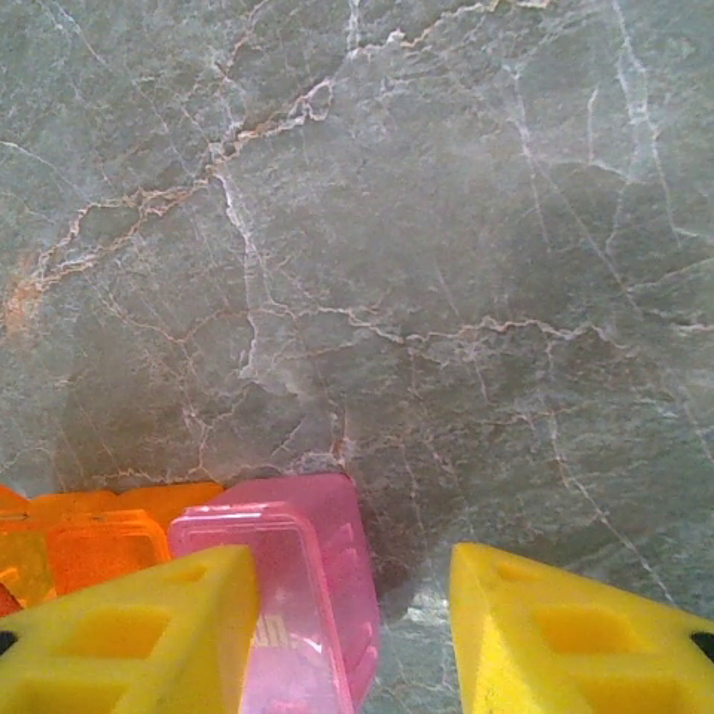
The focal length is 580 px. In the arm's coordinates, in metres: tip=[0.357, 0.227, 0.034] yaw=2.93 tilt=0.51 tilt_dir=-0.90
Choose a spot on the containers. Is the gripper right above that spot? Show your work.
Containers: pixel (302, 582)
Where the gripper would land: (354, 569)
Gap right in the picture ≈ -0.007 m
Gap up in the picture ≈ 0.000 m
Picture right, in the arm's axes = (cos(yaw), sin(yaw)) = (cos(2.93), sin(2.93)) = (-0.978, 0.210)
Picture up, in the arm's axes = (-sin(yaw), cos(yaw)) = (-0.210, -0.978)
Move = gap right · picture right + gap up · picture up = -0.007 · (-0.978, 0.210) + 0.000 · (-0.210, -0.978) = (0.007, -0.001) m
Target = tip + move = (0.357, 0.227) + (0.007, -0.001) = (0.364, 0.226) m
Length of the move = √(0.007² + (-0.001)²) = 0.007 m
Lined up (within 0.02 m)? 0.007 < 0.02, so yes
